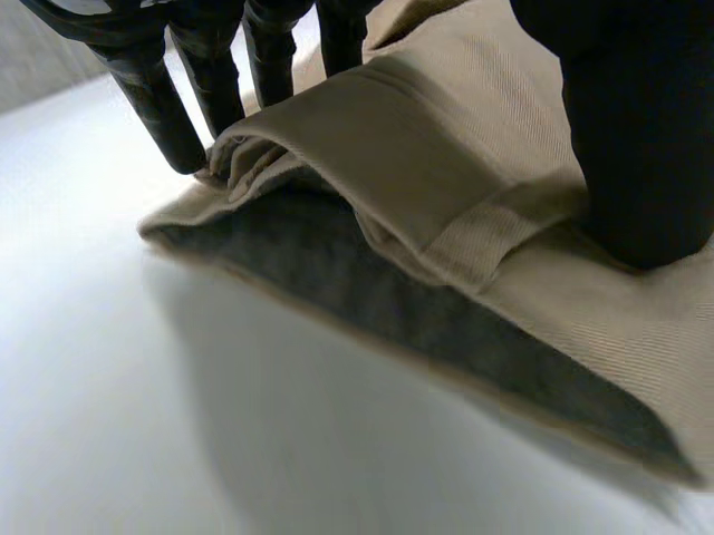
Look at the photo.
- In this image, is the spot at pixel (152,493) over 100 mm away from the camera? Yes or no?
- Yes
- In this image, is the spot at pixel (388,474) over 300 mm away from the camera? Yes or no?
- No
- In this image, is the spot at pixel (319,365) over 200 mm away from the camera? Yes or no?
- Yes
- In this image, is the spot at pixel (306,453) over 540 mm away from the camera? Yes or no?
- No
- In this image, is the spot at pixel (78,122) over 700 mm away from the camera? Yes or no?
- No
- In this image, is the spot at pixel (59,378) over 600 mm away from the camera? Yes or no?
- No
